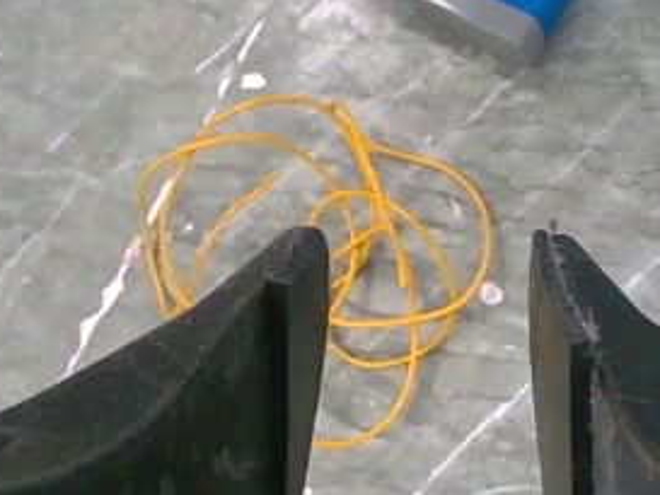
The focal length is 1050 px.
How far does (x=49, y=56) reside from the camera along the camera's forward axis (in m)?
0.394

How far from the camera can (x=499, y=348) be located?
31.4cm

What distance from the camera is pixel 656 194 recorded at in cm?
30.7

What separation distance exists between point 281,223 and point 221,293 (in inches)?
8.94

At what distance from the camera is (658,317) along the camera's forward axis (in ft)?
0.982

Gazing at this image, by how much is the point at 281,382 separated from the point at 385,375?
20.1 centimetres

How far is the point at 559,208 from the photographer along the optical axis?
31.7 centimetres

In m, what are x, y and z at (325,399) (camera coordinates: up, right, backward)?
(-0.045, 0.000, -0.329)

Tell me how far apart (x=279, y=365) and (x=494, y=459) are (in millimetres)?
195

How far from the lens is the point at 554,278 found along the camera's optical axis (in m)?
0.119

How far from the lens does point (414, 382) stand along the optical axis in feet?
1.050

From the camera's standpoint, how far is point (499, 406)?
0.310 meters

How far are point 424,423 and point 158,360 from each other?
8.82 inches

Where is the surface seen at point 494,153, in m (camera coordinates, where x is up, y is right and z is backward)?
(0.030, 0.053, -0.328)

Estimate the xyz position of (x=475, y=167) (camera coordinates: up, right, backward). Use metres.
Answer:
(0.025, 0.046, -0.329)

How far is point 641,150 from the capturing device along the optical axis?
1.021 feet
